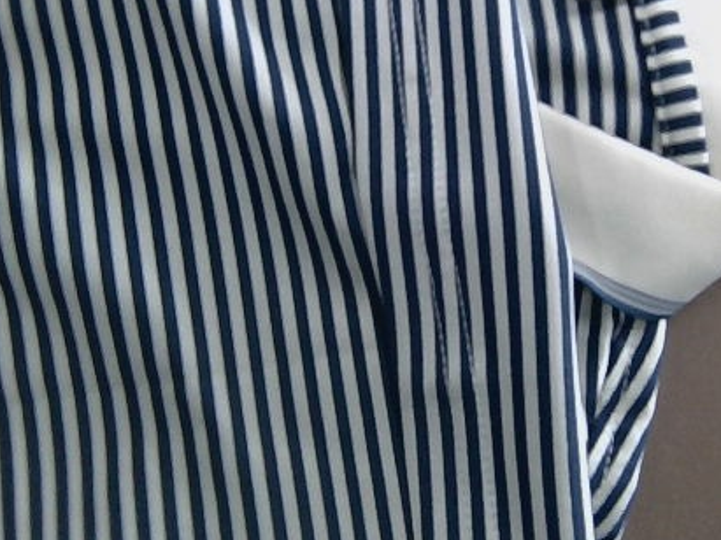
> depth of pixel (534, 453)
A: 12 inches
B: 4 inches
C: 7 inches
C
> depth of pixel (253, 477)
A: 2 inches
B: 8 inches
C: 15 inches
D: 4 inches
B
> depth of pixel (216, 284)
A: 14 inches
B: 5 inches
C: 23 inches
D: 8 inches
D
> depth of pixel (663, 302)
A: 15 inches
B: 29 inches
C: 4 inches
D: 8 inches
D
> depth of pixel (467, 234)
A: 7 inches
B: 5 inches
A
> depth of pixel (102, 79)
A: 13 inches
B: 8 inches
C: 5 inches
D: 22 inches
B
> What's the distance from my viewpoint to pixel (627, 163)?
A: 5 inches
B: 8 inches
B
